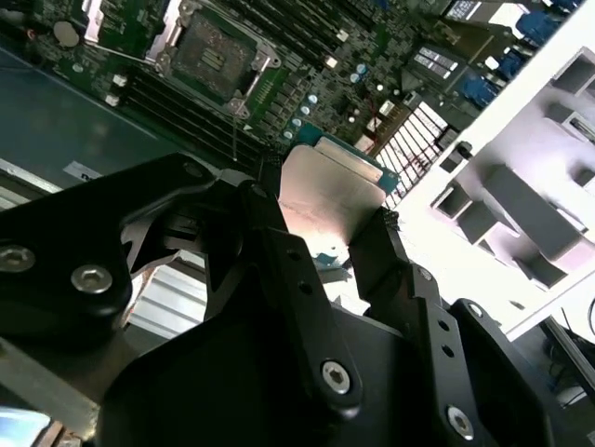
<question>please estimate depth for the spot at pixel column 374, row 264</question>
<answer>Roughly 5.4 inches from the viewpoint.</answer>
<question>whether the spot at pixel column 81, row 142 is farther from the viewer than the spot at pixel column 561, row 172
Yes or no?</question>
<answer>no</answer>
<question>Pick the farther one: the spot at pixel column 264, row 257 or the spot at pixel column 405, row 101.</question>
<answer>That would be the spot at pixel column 405, row 101.</answer>
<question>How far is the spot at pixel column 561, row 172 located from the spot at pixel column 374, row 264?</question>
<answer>That's roughly 14.4 inches.</answer>
